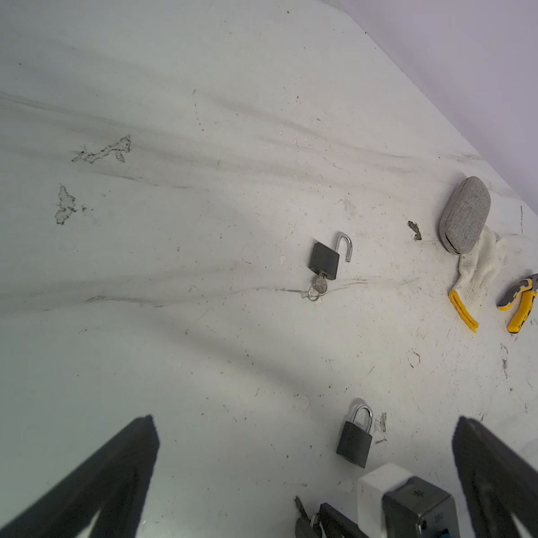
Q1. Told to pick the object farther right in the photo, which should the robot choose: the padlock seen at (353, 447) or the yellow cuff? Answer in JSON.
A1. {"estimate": "the yellow cuff"}

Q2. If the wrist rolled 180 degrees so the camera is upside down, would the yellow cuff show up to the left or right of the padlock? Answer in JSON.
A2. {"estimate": "left"}

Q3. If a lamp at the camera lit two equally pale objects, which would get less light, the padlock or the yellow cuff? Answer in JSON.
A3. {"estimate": "the yellow cuff"}

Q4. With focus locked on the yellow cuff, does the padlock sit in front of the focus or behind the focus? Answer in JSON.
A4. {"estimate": "in front of the focus"}

